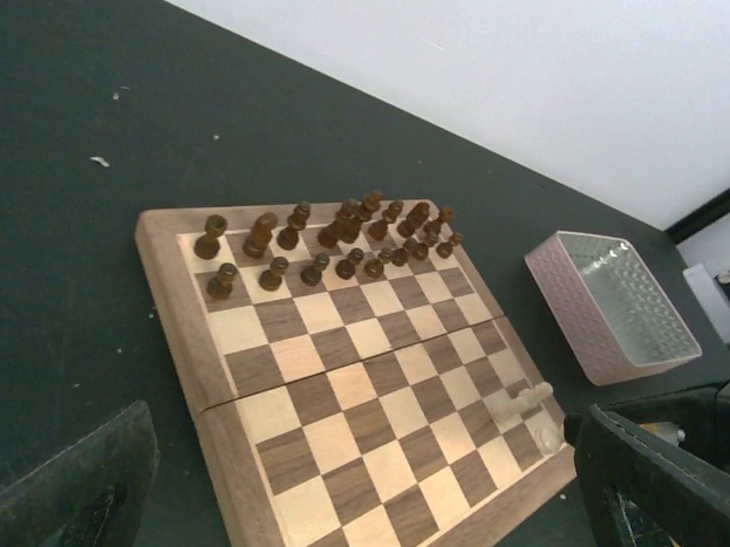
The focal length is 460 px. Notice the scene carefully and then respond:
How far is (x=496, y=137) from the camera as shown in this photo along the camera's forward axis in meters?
0.710

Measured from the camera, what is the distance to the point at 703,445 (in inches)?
7.88

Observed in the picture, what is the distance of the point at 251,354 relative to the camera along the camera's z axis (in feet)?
0.941

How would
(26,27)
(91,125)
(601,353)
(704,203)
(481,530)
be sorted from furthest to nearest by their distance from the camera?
(704,203) > (601,353) > (26,27) > (91,125) > (481,530)

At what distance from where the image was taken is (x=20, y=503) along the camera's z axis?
2.36 inches

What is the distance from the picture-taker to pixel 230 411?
260 millimetres

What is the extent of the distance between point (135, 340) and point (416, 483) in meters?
0.199

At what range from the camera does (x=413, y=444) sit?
0.308 metres

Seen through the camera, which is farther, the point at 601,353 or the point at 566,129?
the point at 566,129

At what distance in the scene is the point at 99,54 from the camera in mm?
405

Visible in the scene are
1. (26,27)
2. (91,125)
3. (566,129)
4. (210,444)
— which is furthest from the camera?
(566,129)

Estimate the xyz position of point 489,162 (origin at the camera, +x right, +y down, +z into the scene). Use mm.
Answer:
(180, -161, 666)

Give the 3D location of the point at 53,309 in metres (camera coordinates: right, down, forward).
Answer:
(-0.185, 0.022, 0.269)

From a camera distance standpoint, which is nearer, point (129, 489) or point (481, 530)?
point (129, 489)

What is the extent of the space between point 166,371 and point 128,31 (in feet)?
1.167

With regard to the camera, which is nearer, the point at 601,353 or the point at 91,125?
the point at 91,125

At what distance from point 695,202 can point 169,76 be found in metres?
0.903

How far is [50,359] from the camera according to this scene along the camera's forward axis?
254 mm

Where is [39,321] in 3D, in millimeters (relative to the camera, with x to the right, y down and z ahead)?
(-188, 28, 262)

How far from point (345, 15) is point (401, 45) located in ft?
0.263

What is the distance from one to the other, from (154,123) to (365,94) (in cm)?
29.9

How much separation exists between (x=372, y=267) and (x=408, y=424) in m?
0.125

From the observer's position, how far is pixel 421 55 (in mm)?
598
